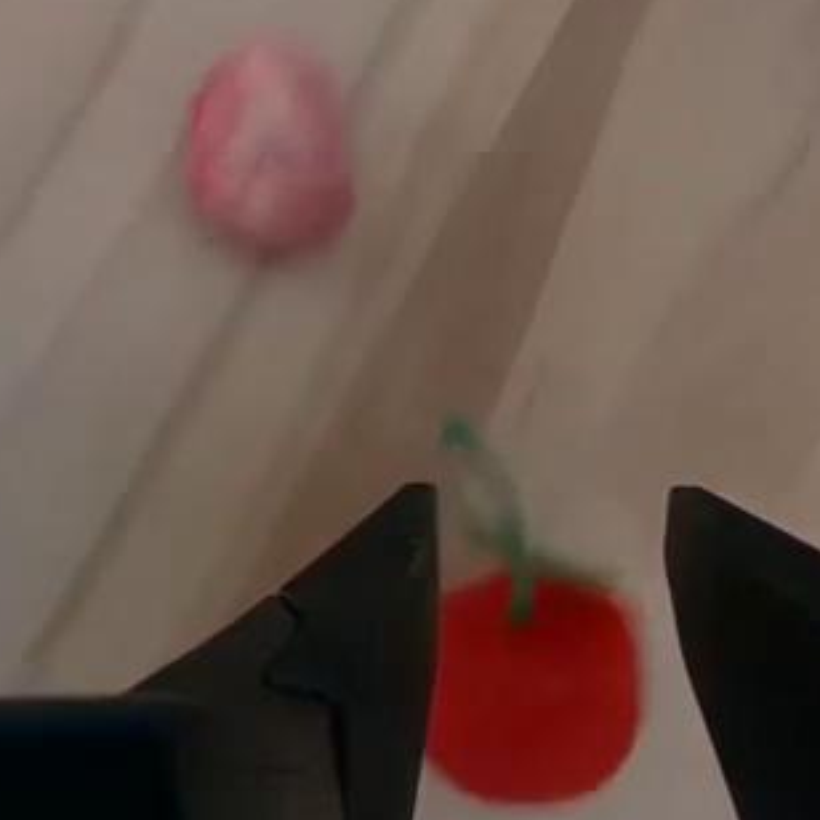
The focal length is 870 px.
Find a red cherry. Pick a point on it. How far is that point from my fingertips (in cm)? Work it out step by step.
Where the fingertips would meet: at (554, 534), depth ≈ 11.0 cm
Red cherry: at (536, 685), depth ≈ 12.9 cm
Forward = object depth - fingertip depth = 12.9 - 11.0 = 1.9 cm
Right of the fingertips ≈ -0.1 cm
Down from the fingertips ≈ 2.6 cm
Distance = √(forward² + right² + down²) = √(1.9² + (-0.1)² + 2.6²) = 3.2 cm
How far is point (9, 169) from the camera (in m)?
0.140
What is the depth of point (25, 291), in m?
0.139
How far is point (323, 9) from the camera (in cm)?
15.9
